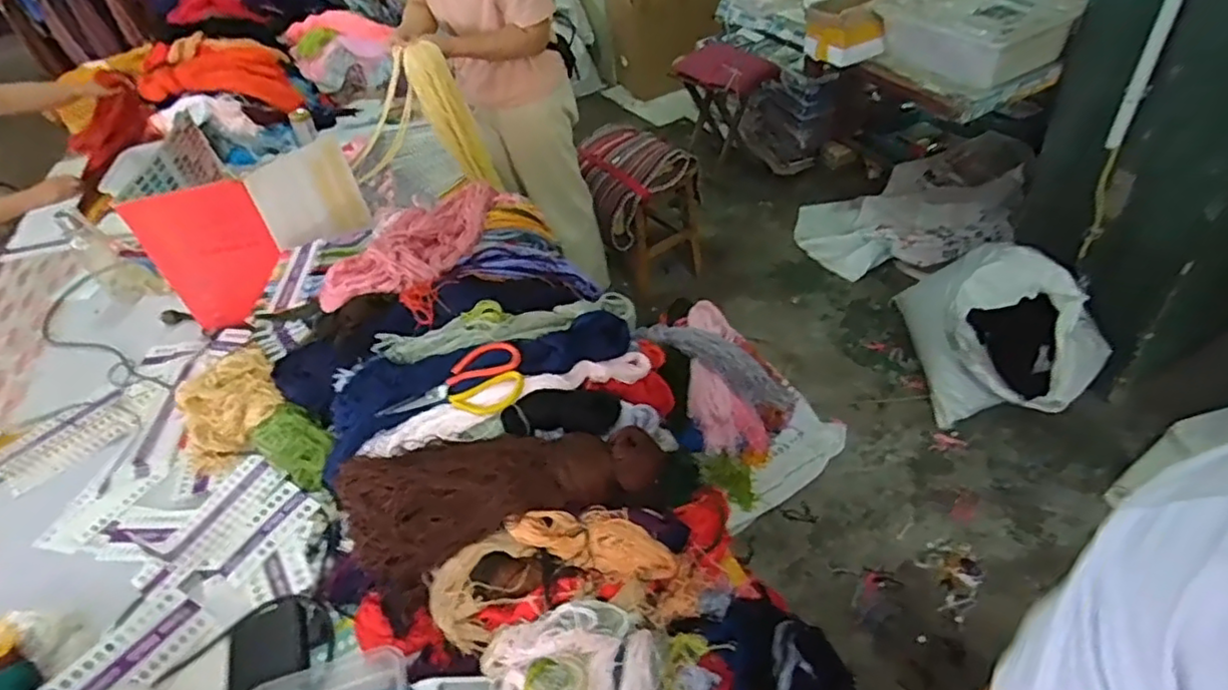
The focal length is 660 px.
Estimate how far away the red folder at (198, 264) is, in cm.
131.4
